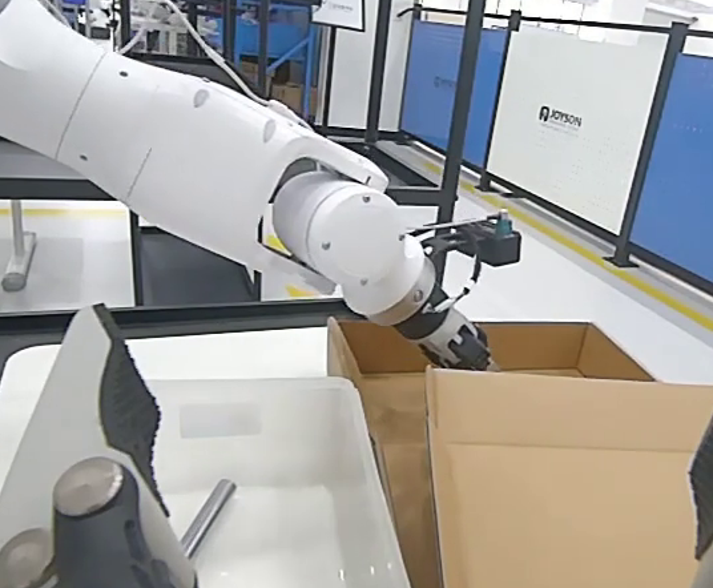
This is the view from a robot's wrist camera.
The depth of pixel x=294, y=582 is 435mm.
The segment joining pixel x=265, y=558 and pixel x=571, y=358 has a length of 424mm.
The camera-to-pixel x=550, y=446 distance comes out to 432mm.
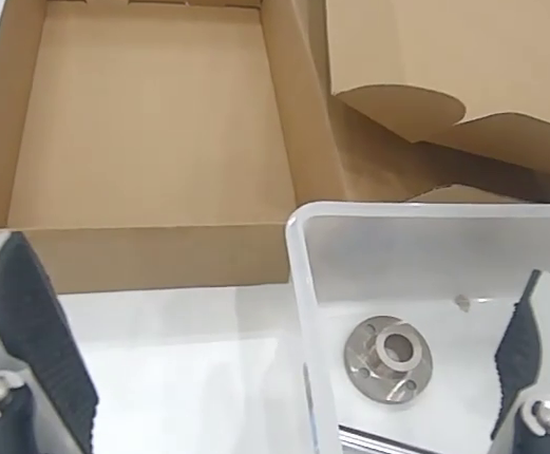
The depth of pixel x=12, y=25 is 376mm.
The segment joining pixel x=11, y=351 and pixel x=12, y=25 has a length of 375mm.
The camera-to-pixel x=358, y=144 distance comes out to 337mm.
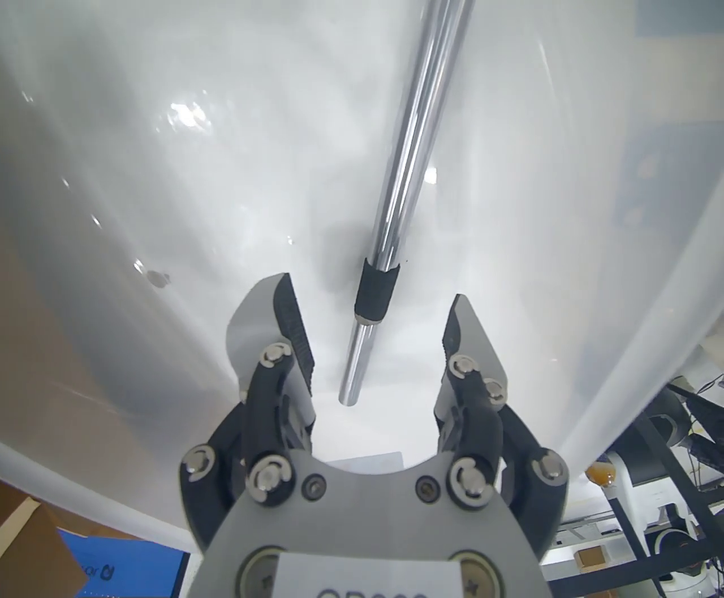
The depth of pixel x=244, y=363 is 94mm.
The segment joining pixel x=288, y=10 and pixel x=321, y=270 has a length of 102mm.
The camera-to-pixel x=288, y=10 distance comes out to 82mm.
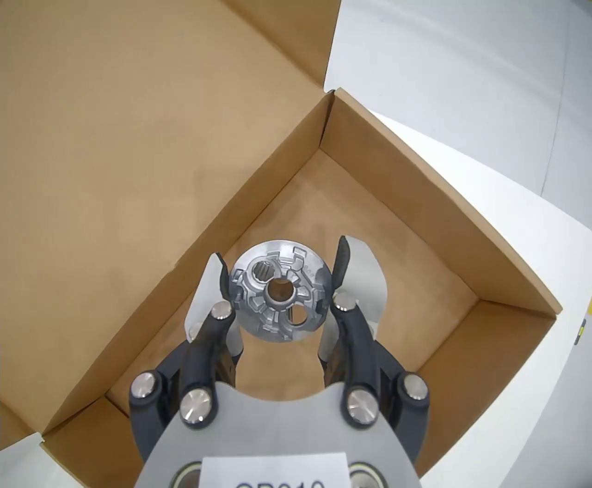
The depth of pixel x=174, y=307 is 182mm.
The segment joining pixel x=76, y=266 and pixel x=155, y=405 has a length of 116mm.
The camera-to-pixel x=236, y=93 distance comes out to 124mm.
